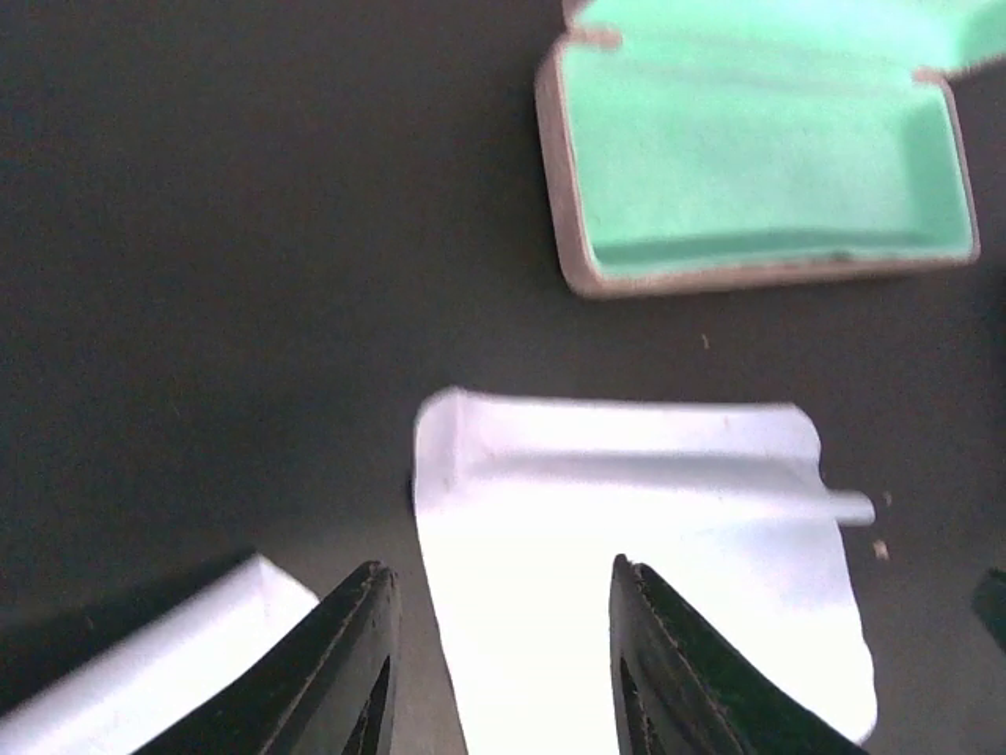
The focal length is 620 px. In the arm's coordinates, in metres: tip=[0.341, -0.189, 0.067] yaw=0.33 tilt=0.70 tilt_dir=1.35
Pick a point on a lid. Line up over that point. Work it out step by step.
Lid: pixel (945, 35)
Spot straight below the gripper: (412, 550)
Error right in the image ≈ 0.166 m
Error up in the image ≈ 0.162 m
Image right, in the arm's axes = (cos(yaw), sin(yaw)) = (cos(0.33), sin(0.33)) = (0.946, 0.324)
Image up, in the arm's axes = (-sin(yaw), cos(yaw)) = (-0.324, 0.946)
Move = error right × image right + error up × image up = 0.166 × (0.946, 0.324) + 0.162 × (-0.324, 0.946) = (0.105, 0.207) m
Target = tip + move = (0.341, -0.189) + (0.105, 0.207) = (0.446, 0.018) m
Length of the move = √(0.105² + 0.207²) = 0.232 m
Lined up to begin with (within 0.02 m)? 0.232 ≥ 0.02, so no
